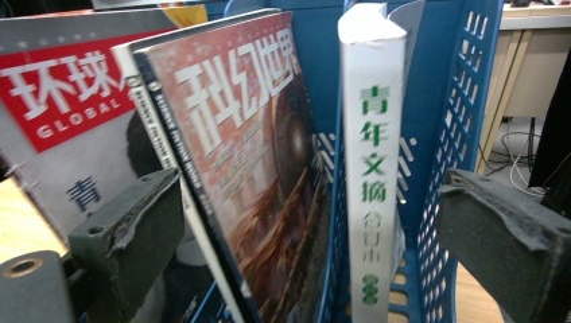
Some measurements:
Prompt: What distance is point (185,127) from the camera at?
[A] 25.4 centimeters [B] 13.0 centimeters
Response: B

Prompt: Which lies at the greater depth: point (113,279) or point (560,105)?
[A] point (560,105) [B] point (113,279)
Response: A

Prompt: Ranking point (552,198) and point (55,38) by distance from the camera, which comes out farther?
[A] point (552,198) [B] point (55,38)
Response: A

Prompt: Depth comparison between point (90,187) and point (437,82): which is farther?
[A] point (437,82) [B] point (90,187)
Response: A

Prompt: What's the 3D distance point (560,105) to point (90,187)?
[A] 66.4 centimeters [B] 245.5 centimeters [C] 34.5 centimeters [D] 127.6 centimeters
Response: D

